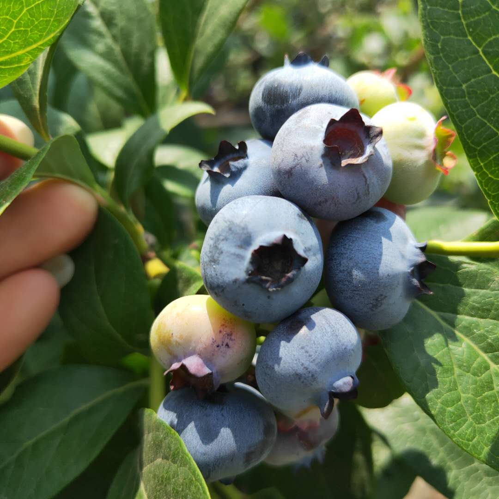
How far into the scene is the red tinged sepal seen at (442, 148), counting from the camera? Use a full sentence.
In camera coordinates, the red tinged sepal seen at (442, 148) has a depth of 11.8 centimeters.
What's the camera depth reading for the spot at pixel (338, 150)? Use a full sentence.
The camera sees the spot at pixel (338, 150) at a depth of 10.3 centimeters.
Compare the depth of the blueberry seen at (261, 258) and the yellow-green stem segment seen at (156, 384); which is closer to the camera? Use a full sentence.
In this photo, of the blueberry seen at (261, 258) and the yellow-green stem segment seen at (156, 384), the one closer to the camera is the blueberry.
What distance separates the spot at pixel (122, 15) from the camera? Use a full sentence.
The spot at pixel (122, 15) appears at a camera distance of 15.8 centimeters.
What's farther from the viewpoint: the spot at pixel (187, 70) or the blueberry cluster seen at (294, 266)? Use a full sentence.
Of the spot at pixel (187, 70) and the blueberry cluster seen at (294, 266), the one with the larger depth is the spot at pixel (187, 70).
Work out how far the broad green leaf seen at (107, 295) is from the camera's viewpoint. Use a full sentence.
From the lens, the broad green leaf seen at (107, 295) is about 12.9 centimeters away.
